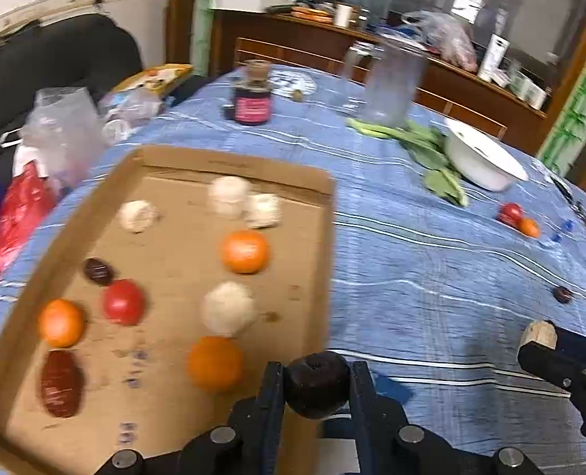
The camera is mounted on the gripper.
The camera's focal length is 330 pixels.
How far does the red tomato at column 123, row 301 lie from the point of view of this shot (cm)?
Approximately 18.9cm.
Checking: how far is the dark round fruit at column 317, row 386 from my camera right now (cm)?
Approximately 10.0cm.
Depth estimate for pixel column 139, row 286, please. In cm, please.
Approximately 22.6cm.
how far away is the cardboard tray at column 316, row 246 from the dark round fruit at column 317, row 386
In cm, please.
Approximately 18.9cm.
